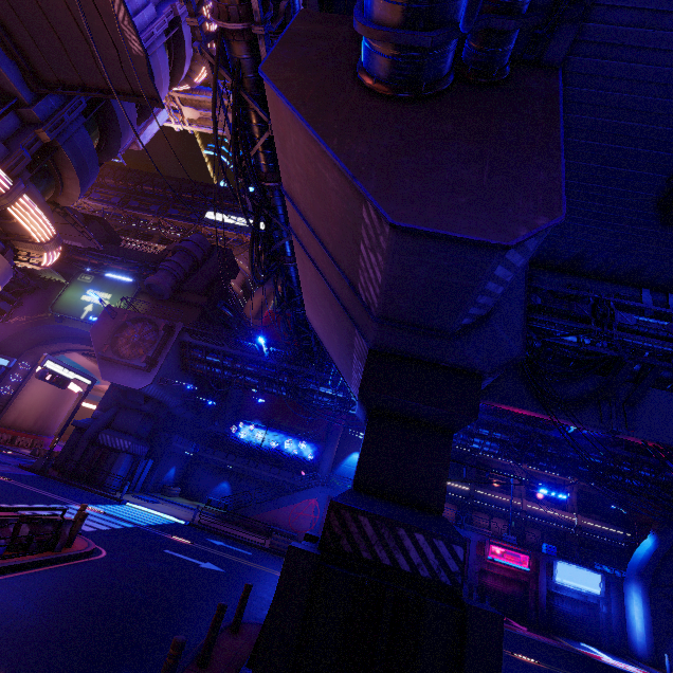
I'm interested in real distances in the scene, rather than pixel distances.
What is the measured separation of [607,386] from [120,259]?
43.9 m

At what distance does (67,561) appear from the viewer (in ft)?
34.9

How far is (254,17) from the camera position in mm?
8850

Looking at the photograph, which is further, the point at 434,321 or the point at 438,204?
the point at 434,321

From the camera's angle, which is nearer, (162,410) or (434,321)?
(434,321)

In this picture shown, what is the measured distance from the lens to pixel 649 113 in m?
7.32

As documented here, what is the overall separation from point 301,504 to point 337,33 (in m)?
29.9

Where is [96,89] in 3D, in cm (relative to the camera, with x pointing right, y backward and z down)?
(-734, -1037, -756)

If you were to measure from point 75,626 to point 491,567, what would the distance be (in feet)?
96.4

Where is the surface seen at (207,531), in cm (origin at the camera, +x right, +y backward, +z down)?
(-848, -2234, 1290)

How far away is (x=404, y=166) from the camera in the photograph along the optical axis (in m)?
5.49

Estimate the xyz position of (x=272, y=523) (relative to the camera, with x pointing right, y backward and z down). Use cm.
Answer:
(-530, -2804, 1549)

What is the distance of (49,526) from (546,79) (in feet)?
56.8

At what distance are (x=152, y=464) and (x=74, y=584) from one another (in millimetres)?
23579

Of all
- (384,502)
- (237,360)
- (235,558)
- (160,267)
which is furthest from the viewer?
(160,267)

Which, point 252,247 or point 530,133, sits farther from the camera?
point 252,247

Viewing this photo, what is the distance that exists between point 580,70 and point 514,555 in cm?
3131

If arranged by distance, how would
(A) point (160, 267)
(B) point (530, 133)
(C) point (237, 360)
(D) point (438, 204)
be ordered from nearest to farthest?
(D) point (438, 204) → (B) point (530, 133) → (C) point (237, 360) → (A) point (160, 267)

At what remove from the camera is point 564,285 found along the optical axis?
463 inches

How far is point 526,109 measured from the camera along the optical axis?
20.2 feet

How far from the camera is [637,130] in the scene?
7.64 m

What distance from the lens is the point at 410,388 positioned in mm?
8483

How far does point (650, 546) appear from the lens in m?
25.5
